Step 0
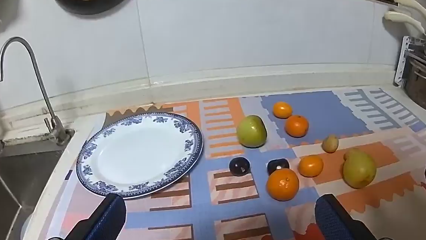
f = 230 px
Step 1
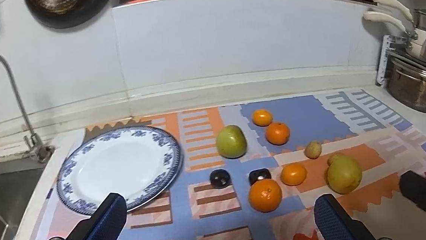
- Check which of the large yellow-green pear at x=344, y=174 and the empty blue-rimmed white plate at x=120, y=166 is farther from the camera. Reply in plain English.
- Depth comparison of the large yellow-green pear at x=344, y=174 and the empty blue-rimmed white plate at x=120, y=166: the farther is the empty blue-rimmed white plate.
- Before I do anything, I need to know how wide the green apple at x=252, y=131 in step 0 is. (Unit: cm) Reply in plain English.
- From the image, the width of the green apple at x=252, y=131 in step 0 is estimated at 4.8 cm.
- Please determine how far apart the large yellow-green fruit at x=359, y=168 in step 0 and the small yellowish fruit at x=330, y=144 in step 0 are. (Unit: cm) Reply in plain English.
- The small yellowish fruit at x=330, y=144 in step 0 lies at a distance from the large yellow-green fruit at x=359, y=168 in step 0 of about 7.8 cm.
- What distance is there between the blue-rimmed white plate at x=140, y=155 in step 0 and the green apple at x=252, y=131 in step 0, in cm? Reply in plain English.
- The green apple at x=252, y=131 in step 0 lies at a distance from the blue-rimmed white plate at x=140, y=155 in step 0 of about 18.3 cm.
